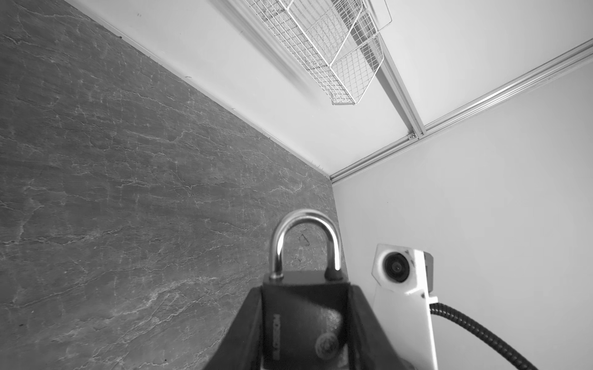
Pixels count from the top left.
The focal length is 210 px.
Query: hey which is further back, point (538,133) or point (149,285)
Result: point (538,133)
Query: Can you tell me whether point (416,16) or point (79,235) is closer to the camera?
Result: point (79,235)
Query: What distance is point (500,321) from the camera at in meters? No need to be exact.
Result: 0.52
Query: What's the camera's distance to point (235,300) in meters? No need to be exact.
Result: 0.39
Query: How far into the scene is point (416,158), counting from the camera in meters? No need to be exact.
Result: 0.78
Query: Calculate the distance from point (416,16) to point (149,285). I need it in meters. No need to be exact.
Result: 0.70
